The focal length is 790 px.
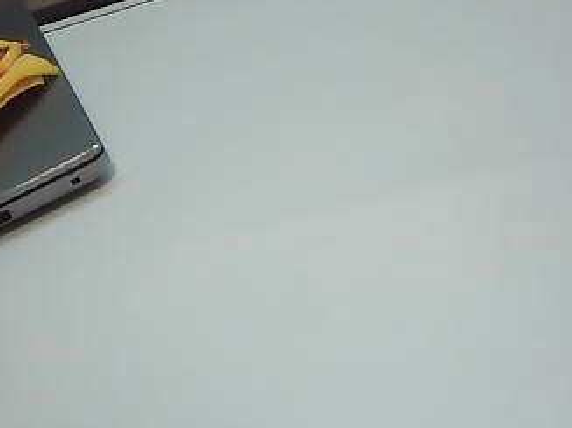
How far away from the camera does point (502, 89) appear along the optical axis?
1.247 ft

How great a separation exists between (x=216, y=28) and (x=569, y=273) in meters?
0.34

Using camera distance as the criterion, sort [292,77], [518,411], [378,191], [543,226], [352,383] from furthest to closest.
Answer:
[292,77], [378,191], [543,226], [352,383], [518,411]

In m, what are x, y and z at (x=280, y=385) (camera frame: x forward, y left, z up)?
(0.275, 0.002, -0.059)

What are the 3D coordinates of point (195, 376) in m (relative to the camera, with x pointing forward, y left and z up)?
(0.290, 0.034, -0.060)

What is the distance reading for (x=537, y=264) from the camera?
0.29 metres

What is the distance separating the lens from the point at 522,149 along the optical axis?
341 mm

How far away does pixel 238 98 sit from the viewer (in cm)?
45.3

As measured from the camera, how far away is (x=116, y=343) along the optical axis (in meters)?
0.32

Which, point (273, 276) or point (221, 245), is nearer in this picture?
point (273, 276)

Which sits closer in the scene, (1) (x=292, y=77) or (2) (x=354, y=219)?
(2) (x=354, y=219)

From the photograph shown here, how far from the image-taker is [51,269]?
0.37 meters

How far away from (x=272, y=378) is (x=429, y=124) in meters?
0.15

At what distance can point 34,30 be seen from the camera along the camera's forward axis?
0.59 m

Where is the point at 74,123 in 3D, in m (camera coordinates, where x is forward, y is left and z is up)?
(0.443, 0.119, 0.051)

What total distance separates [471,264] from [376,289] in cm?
3.5

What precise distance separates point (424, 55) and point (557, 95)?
0.281 ft

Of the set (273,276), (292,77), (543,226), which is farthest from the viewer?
(292,77)

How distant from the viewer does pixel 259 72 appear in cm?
47.1

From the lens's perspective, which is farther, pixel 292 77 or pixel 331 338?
pixel 292 77

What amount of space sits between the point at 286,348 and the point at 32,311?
130mm

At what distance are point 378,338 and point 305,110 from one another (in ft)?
0.56

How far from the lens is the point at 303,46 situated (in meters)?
0.48
